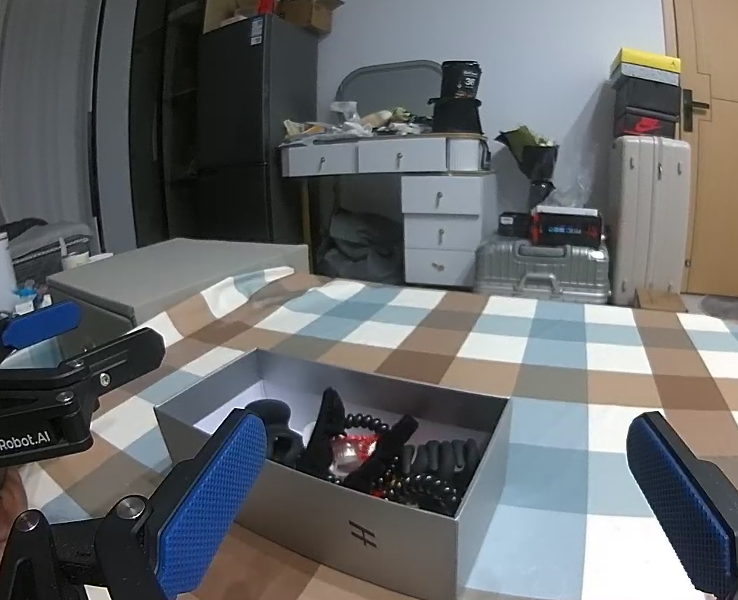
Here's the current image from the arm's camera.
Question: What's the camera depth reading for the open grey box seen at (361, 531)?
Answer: Estimated at 0.17m.

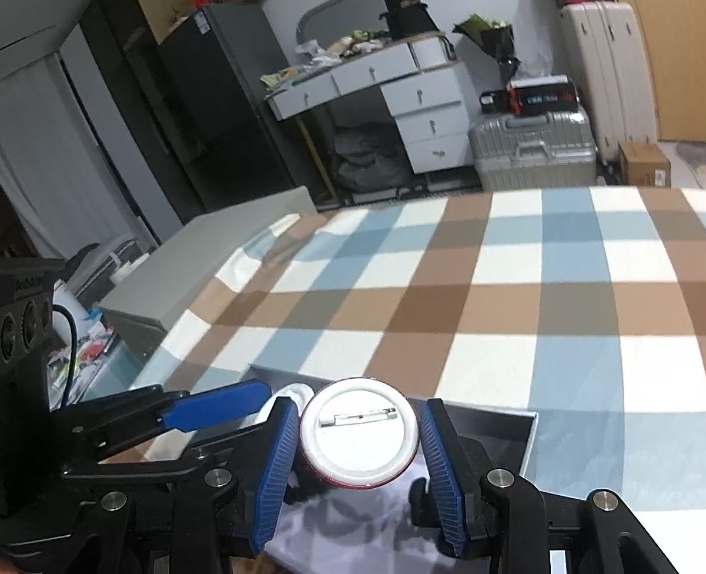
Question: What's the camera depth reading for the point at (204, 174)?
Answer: Estimated at 2.31m.

